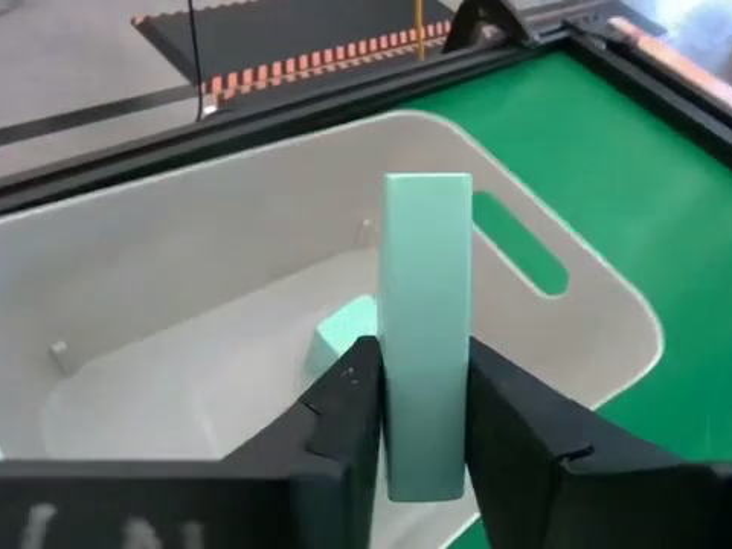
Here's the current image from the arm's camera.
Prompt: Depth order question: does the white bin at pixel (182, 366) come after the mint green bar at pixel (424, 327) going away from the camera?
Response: yep

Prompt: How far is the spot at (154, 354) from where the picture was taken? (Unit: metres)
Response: 0.20 metres

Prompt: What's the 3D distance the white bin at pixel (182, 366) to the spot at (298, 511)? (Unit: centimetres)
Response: 18 centimetres

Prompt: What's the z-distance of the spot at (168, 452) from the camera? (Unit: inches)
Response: 7 inches

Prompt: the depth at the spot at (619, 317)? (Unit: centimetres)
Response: 18 centimetres

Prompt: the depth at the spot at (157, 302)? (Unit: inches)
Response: 8 inches

